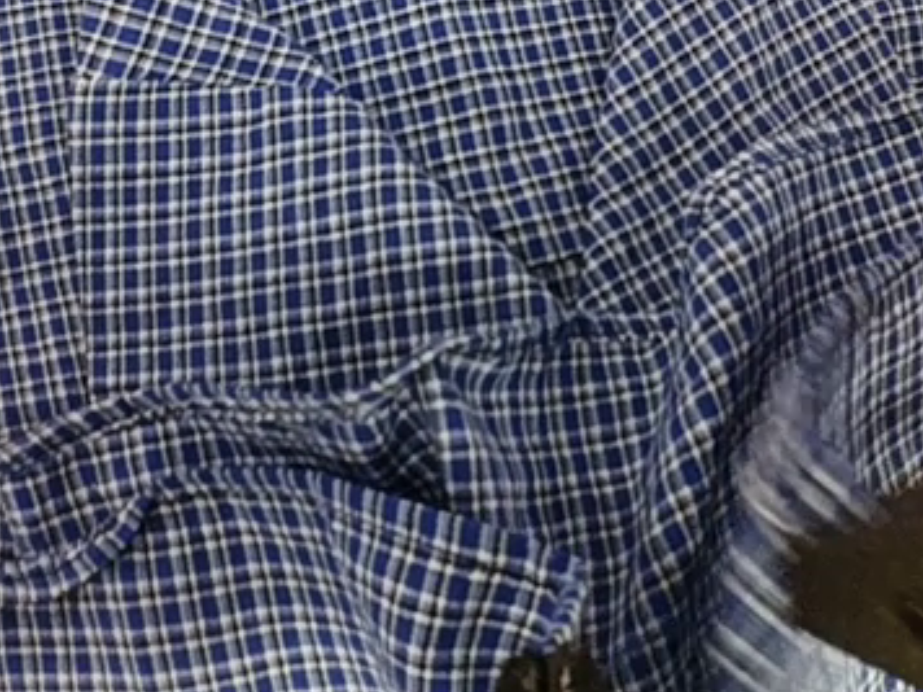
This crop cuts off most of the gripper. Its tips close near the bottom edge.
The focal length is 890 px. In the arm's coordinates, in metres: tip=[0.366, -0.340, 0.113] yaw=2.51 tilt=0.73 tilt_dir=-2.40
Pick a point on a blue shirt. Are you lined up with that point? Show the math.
Blue shirt: pixel (374, 110)
Going straight down, the gripper lands at: (495, 617)
Error right in the picture ≈ -0.024 m
Error up in the picture ≈ 0.107 m
Picture right, in the arm's axes = (cos(yaw), sin(yaw)) = (cos(2.51), sin(2.51)) = (-0.807, 0.590)
Picture up, in the arm's axes = (-sin(yaw), cos(yaw)) = (-0.590, -0.807)
Move = error right * picture right + error up * picture up = -0.024 * (-0.807, 0.590) + 0.107 * (-0.590, -0.807) = (-0.044, -0.101) m
New position = tip + move = (0.366, -0.340) + (-0.044, -0.101) = (0.322, -0.441) m
Length of the move = sqrt((-0.044)^2 + (-0.101)^2) = 0.110 m
Lined up (within 0.02 m)? 0.110 >= 0.02, so no
